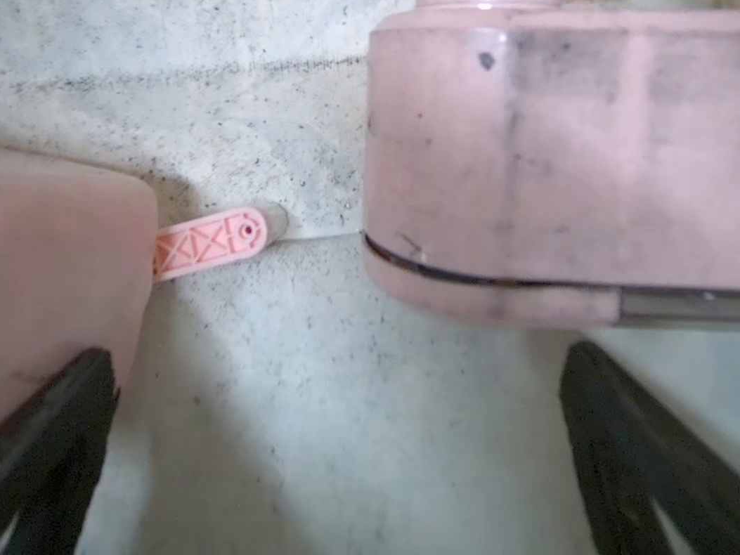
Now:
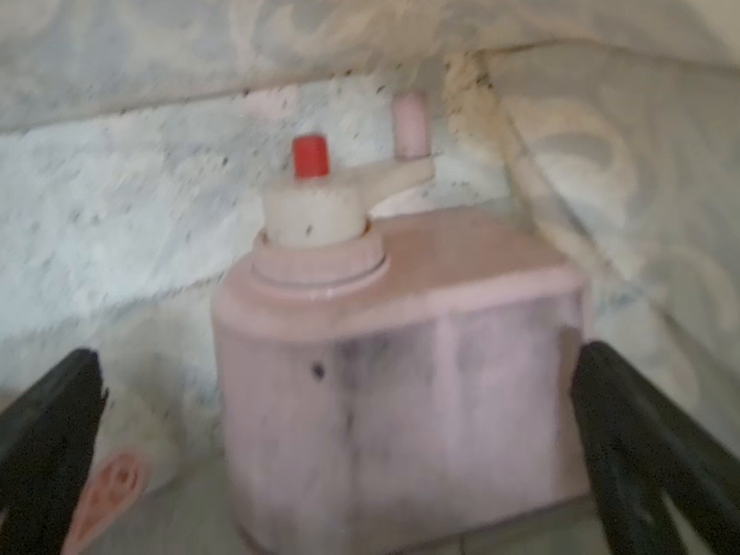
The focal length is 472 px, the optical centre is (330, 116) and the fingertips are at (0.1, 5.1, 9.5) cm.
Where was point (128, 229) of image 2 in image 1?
out of view
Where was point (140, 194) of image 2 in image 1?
out of view
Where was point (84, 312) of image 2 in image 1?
[244, 63]
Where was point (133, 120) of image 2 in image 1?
out of view
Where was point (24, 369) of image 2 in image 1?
[189, 104]
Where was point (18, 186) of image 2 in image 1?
out of view
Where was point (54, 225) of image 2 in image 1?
out of view
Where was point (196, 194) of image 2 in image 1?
out of view
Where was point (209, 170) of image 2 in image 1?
out of view
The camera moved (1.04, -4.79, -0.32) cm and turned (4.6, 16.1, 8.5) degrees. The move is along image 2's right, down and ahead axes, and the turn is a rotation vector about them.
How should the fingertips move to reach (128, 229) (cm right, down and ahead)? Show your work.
In image 1: out of view, so can't triangulate
Depth by eye ~ 13.5 cm
Right of the camera ~ -5.8 cm
Down from the camera ~ 3.0 cm
From the fingertips = (right, down, depth) - fingertips = (-5.8, 3.0, 13.5) - (0.1, 5.1, 9.5) = (-5.9, -2.1, 4.0) cm
Between the fingers? no
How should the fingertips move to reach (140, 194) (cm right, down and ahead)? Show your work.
In image 1: out of view, so can't triangulate
Depth by eye ~ 13.6 cm
Right of the camera = (x - centre x) * depth / focal length = (140 - 330) * 13.6 / 472 = -5.5 cm
Down from the camera = (y - centre y) * depth / focal length = (194 - 116) * 13.6 / 472 = 2.2 cm
From the fingertips = (right, down, depth) - fingertips = (-5.5, 2.2, 13.6) - (0.1, 5.1, 9.5) = (-5.6, -2.9, 4.1) cm
Between the fingers? no
